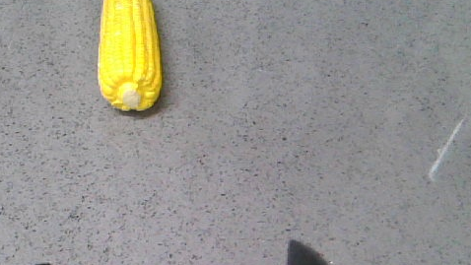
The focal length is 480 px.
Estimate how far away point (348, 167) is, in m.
0.359
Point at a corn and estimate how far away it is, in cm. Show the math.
Pixel: (128, 39)
Endpoints: (100, 39), (160, 39)
Size in pixels = 160 - 100 = 60 px
True size: about 5.0 cm
Distance = focal length * true size / size in pixels = 480 * 5.0 / 60 = 40.0 cm
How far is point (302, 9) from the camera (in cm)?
48.5
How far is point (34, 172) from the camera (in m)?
0.355
